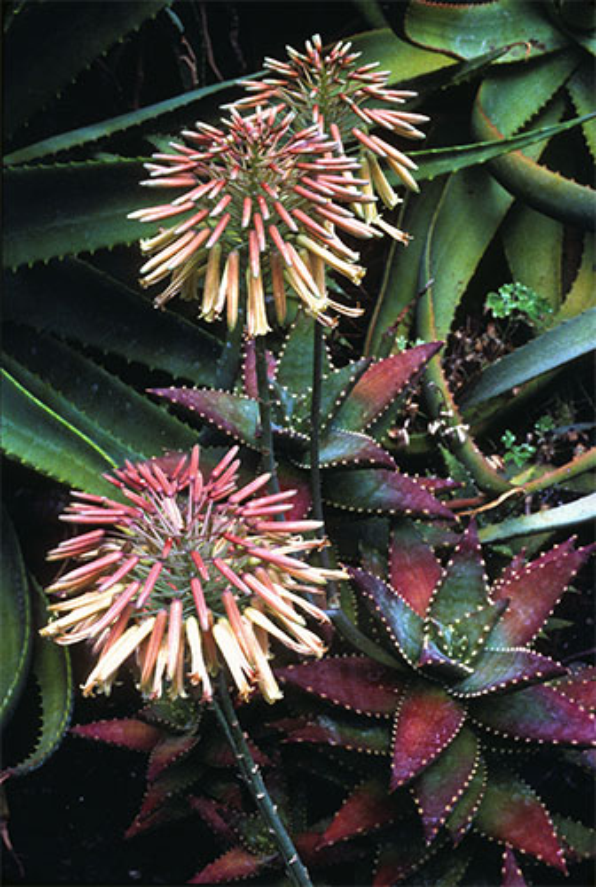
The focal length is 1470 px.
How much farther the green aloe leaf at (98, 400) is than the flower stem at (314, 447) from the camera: twenty-two centimetres.
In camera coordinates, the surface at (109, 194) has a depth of ninety-seven centimetres.
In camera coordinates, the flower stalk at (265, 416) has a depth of seventy centimetres.
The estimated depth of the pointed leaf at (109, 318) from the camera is one hundred centimetres.
